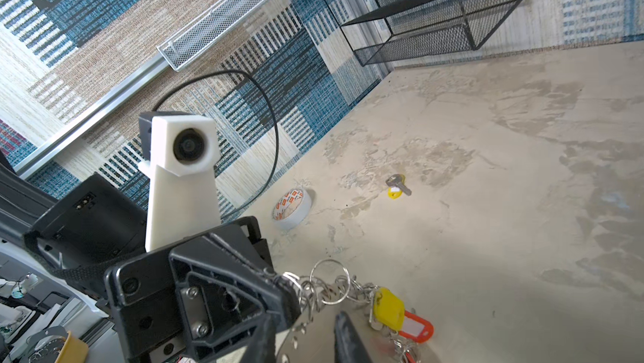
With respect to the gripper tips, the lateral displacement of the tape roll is 1.0in left.
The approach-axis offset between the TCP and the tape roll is 14.5in.
